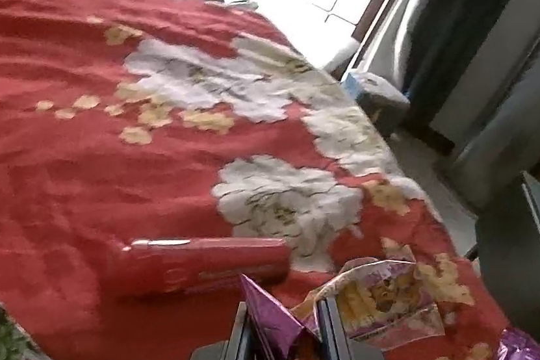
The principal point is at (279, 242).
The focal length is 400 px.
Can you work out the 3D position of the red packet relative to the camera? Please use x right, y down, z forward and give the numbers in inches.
(-1.4, 0.8, 7.3)

